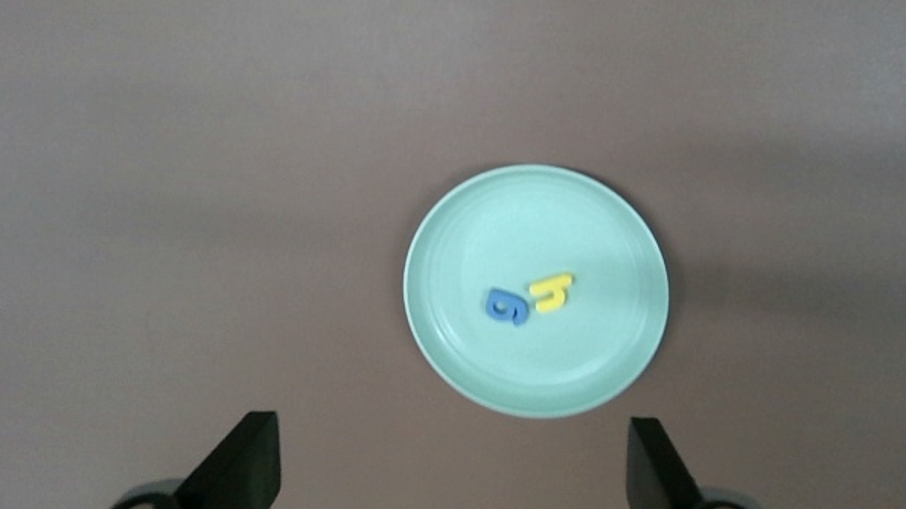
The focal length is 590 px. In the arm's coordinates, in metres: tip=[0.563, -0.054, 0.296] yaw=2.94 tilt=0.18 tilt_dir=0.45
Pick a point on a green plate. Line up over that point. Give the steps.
Green plate: at (519, 224)
Where the gripper would land: (533, 228)
Offset right in the picture: about -0.011 m
Offset up in the picture: about 0.003 m
Picture right, in the arm's axes = (cos(yaw), sin(yaw)) = (cos(2.94), sin(2.94)) = (-0.980, 0.200)
Picture up, in the arm's axes = (-sin(yaw), cos(yaw)) = (-0.200, -0.980)
Move = offset right * picture right + offset up * picture up = -0.011 * (-0.980, 0.200) + 0.003 * (-0.200, -0.980) = (0.010, -0.005) m
New position = tip + move = (0.563, -0.054) + (0.010, -0.005) = (0.573, -0.059) m
Distance to move = sqrt(0.010^2 + (-0.005)^2) = 0.011 m
Lined up already (within 0.02 m)? 0.011 < 0.02, so yes
